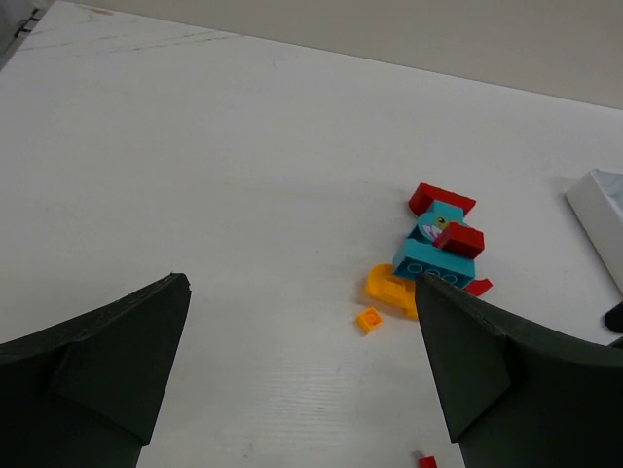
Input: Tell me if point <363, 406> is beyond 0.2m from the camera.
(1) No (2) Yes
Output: 2
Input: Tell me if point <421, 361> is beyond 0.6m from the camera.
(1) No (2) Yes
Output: 1
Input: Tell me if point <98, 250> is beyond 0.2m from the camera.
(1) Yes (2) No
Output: 1
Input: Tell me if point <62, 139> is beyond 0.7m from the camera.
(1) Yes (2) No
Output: 2
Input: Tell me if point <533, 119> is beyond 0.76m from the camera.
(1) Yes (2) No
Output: 2
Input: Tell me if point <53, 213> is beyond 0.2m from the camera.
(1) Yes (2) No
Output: 1
